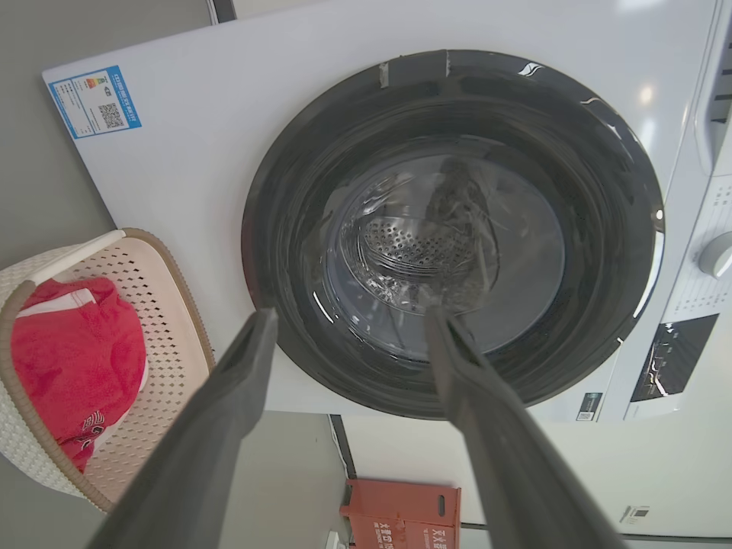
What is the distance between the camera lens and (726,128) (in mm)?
343

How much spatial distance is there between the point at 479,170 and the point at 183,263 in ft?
1.371

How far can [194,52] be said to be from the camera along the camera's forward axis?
37.6cm

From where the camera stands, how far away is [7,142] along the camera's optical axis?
0.390 meters

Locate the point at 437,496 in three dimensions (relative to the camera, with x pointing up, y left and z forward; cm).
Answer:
(-79.6, -25.4, 136.0)

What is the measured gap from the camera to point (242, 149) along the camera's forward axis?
1.391ft

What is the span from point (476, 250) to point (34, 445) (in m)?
0.499

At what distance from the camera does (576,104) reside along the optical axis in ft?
1.127

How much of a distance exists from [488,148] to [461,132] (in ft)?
0.115

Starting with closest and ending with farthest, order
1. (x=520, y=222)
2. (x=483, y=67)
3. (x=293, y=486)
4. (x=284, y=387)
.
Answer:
(x=483, y=67) < (x=520, y=222) < (x=284, y=387) < (x=293, y=486)

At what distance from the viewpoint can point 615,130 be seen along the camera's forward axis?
0.352 meters

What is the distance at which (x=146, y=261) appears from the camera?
443mm

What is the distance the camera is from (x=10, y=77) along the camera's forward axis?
39.3cm

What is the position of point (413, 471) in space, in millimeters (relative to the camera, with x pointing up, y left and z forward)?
(-729, -173, 1399)

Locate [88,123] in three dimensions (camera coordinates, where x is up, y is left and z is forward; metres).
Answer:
(0.186, 0.342, 0.436)

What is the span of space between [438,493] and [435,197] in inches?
50.47

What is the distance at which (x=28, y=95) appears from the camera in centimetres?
41.2

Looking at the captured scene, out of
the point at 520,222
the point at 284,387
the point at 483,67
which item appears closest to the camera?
the point at 483,67

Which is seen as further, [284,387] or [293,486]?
[293,486]

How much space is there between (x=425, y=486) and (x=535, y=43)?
4.798 feet

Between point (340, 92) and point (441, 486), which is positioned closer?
point (340, 92)

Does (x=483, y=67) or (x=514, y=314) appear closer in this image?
(x=483, y=67)

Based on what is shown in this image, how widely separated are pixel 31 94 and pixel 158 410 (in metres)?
0.426
